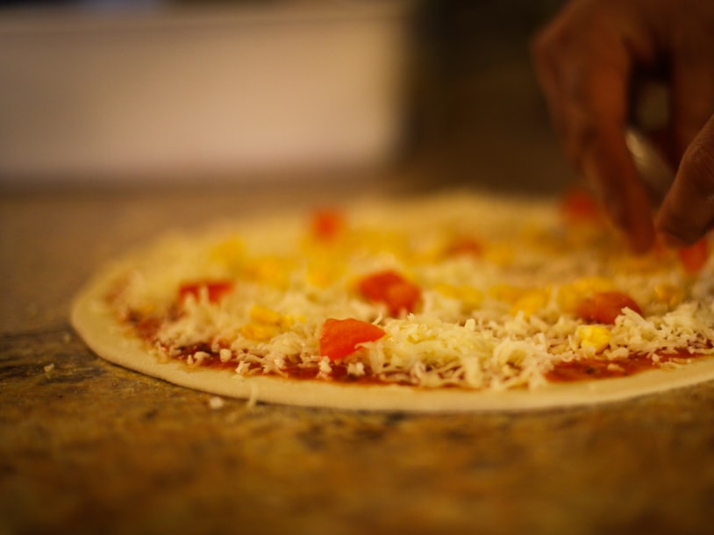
length (the diced tomato piece near 346,337) ... 2.1 cm
